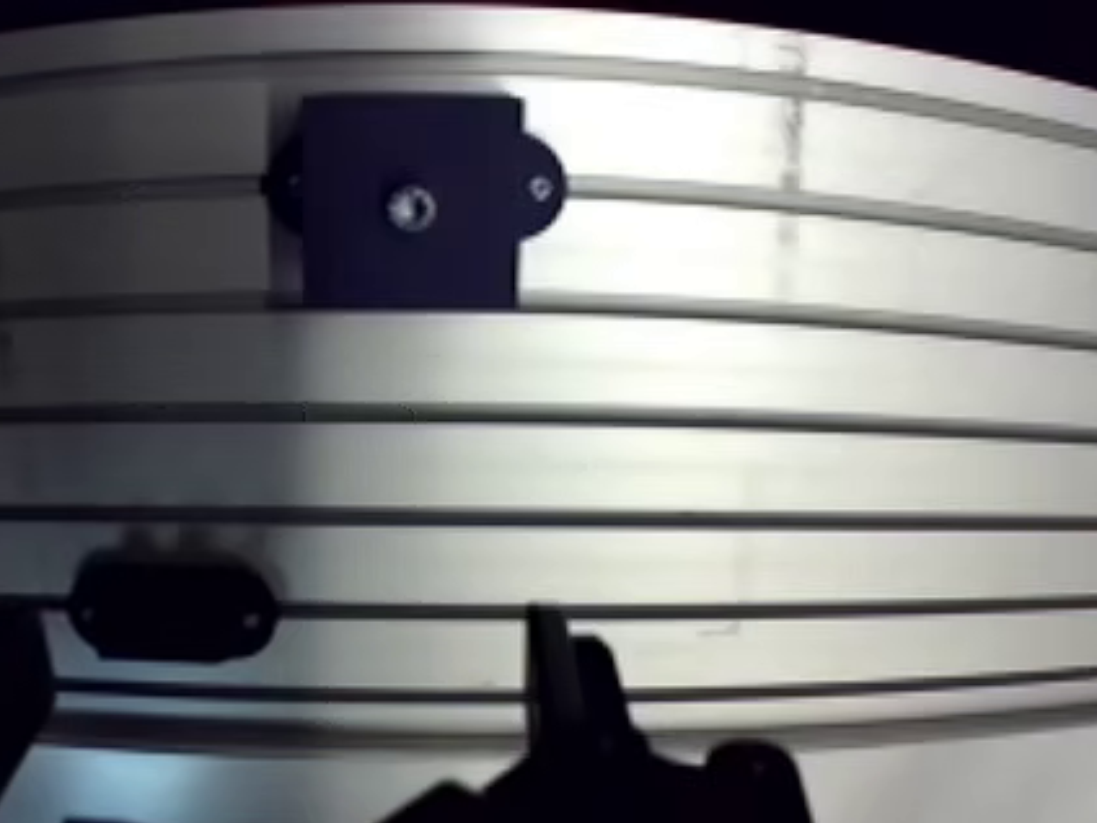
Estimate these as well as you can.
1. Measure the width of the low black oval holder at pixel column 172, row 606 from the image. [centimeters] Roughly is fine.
5
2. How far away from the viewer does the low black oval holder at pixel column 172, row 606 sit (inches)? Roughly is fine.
18
